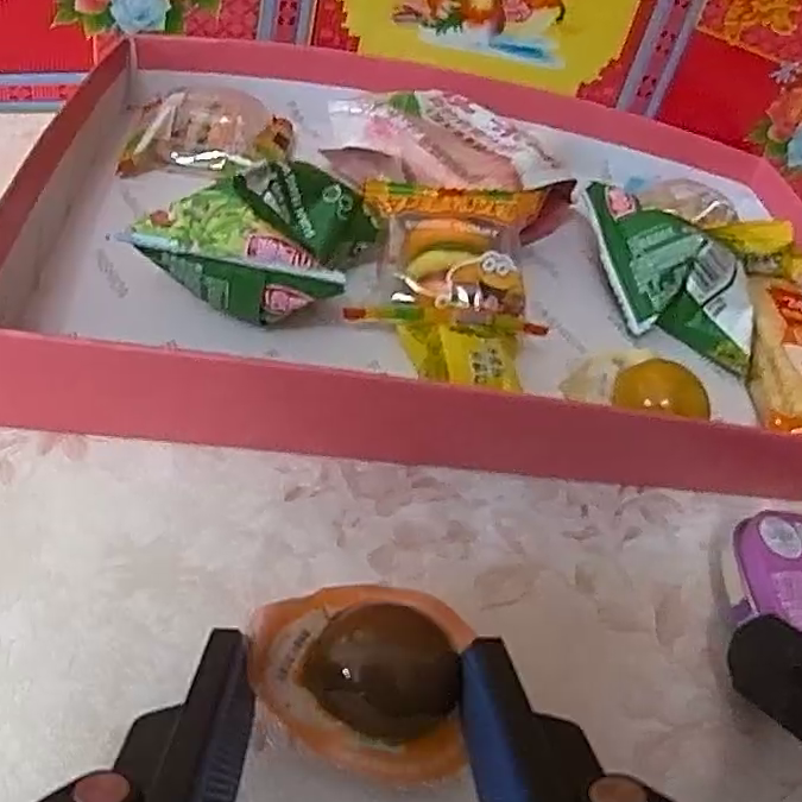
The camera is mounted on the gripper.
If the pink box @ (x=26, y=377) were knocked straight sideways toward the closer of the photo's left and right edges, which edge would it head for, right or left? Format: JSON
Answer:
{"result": "left"}
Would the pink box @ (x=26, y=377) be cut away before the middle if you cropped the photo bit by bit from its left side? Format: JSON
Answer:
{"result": "yes"}
